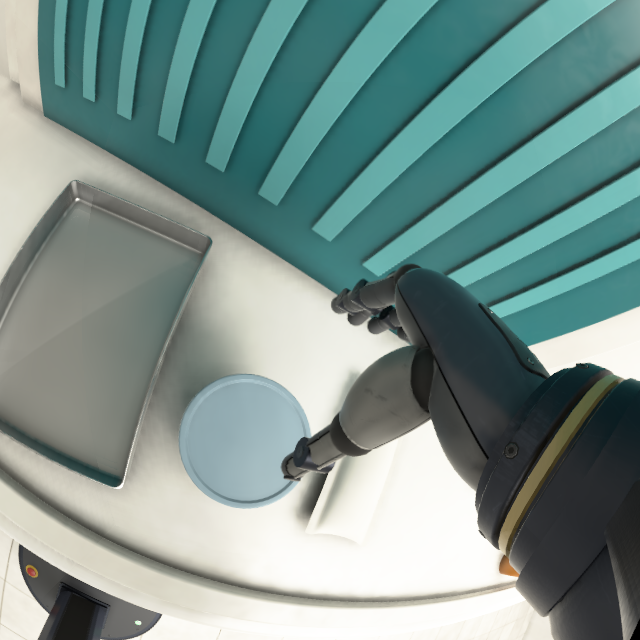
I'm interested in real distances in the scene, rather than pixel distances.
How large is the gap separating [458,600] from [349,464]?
1.374 ft

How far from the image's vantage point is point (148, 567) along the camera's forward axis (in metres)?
0.20

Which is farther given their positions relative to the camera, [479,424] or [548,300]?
[548,300]

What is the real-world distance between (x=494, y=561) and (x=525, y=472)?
0.75 meters

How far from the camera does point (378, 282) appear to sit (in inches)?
6.15

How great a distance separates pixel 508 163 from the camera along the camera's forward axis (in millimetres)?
200

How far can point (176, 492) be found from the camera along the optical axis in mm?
269

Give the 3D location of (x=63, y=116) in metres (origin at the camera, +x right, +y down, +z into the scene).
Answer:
(-0.413, -0.328, 0.283)

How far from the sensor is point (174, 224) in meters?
0.33

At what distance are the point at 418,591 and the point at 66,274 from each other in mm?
710

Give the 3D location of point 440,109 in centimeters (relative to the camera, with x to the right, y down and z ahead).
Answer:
(9.6, -16.8, 18.8)

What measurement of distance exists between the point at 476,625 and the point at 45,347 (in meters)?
3.19

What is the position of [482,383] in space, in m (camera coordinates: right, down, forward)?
(0.044, 0.017, 0.072)

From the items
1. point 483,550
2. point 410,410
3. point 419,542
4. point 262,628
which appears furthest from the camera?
point 483,550

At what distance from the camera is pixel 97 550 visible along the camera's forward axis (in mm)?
183

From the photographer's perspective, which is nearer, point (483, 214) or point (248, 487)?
point (248, 487)

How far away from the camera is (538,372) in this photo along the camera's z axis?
7.3cm

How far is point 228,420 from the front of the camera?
8.92 inches

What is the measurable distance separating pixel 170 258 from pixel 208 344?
0.396 feet

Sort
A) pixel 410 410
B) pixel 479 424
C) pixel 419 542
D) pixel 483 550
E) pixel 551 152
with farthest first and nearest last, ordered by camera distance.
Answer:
pixel 483 550
pixel 419 542
pixel 551 152
pixel 410 410
pixel 479 424

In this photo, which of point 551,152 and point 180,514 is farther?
point 180,514

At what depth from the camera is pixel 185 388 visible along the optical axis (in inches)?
12.34

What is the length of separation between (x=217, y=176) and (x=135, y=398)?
278 mm
